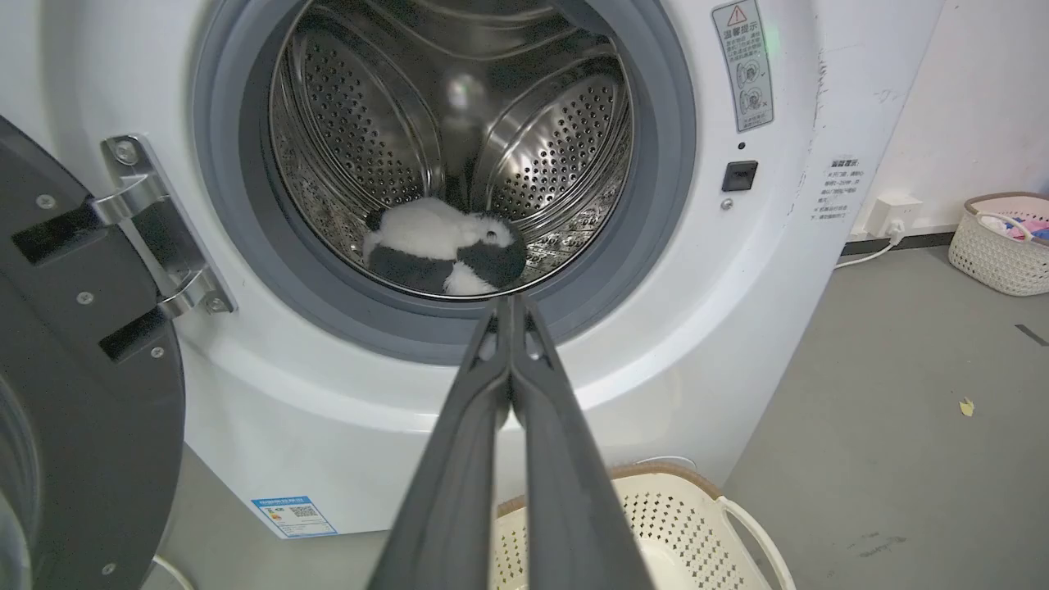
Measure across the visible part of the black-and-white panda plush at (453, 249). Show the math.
Real size ~ 19.8 cm
Edges: (368, 232), (525, 264)
Apparent size = sqrt((525 - 368)**2 + (264 - 232)**2) = 160 px
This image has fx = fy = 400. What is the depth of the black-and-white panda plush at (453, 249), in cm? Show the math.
Depth = focal length * real size / apparent size = 400 * 19.8 / 160 = 49.5 cm
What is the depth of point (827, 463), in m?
0.59
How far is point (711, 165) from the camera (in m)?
0.28
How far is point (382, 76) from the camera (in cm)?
57.4
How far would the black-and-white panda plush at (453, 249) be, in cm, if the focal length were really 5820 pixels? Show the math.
Depth = focal length * real size / apparent size = 5820 * 19.8 / 160 = 720.2 cm
